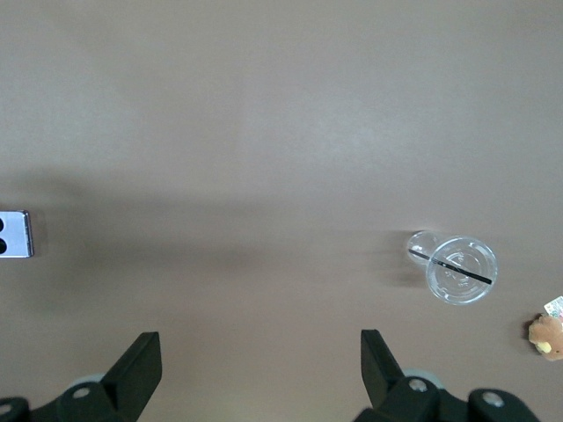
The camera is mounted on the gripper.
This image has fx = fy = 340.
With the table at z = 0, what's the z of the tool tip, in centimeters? 44.7 cm
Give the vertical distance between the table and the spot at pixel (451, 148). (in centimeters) 0.0 cm
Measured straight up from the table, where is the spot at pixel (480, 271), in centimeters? 13.7 cm
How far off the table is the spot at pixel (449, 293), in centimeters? 13.7 cm
